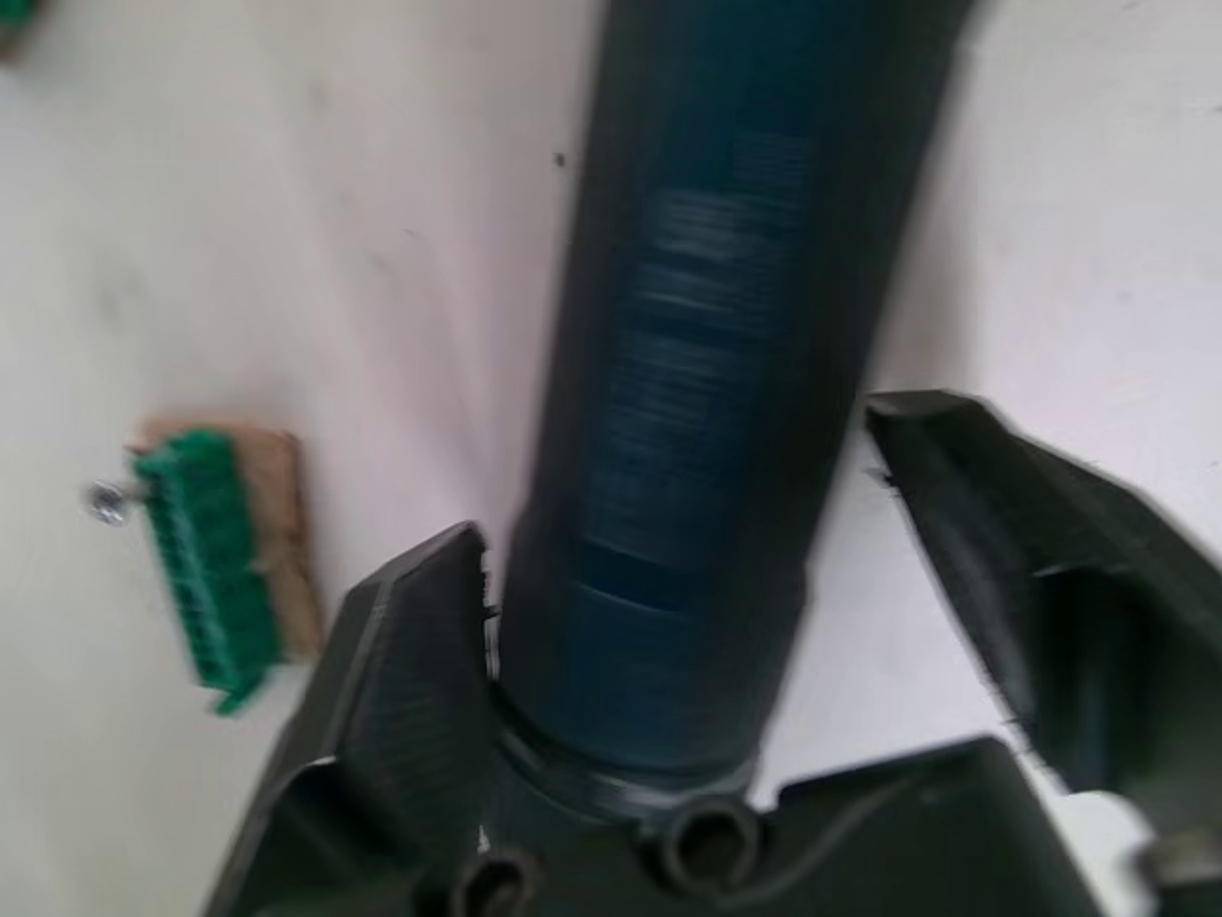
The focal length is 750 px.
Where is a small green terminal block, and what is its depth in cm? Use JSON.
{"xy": [188, 476], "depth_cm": 12.8}
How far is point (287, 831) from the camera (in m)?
0.062
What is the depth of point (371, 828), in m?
0.068
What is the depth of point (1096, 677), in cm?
6.5
